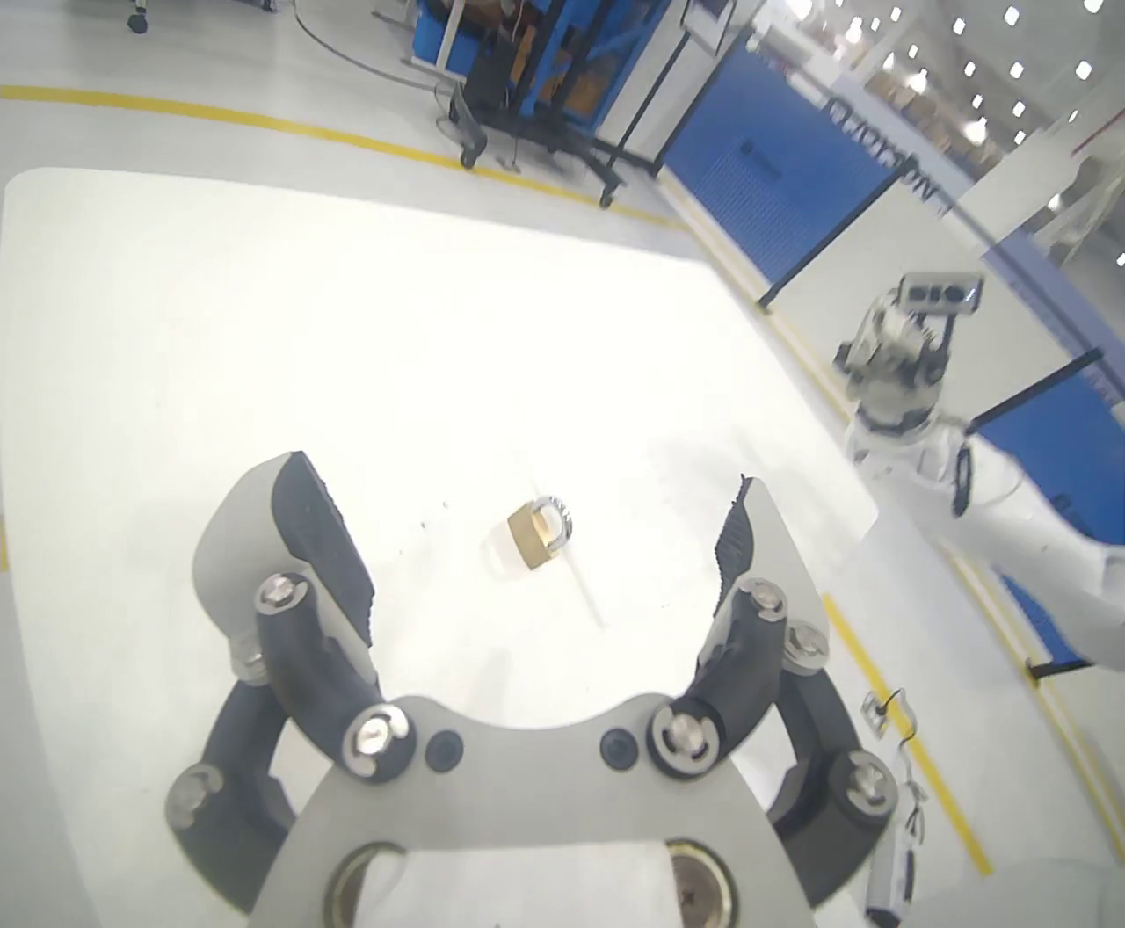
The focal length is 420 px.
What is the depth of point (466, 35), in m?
2.28
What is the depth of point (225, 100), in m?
1.41
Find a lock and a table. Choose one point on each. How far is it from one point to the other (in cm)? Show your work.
Lock: at (537, 534), depth: about 30.2 cm
Table: at (262, 308), depth: about 31.2 cm
Gap in the image plane: about 27.0 cm
Depth gap = 31.2 - 30.2 = 1.0 cm
Total distance = sqrt(gap in the image plane^2 + depth gap^2) = sqrt(27.0^2 + 1.0^2) = 27.0 cm
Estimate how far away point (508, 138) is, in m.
2.44
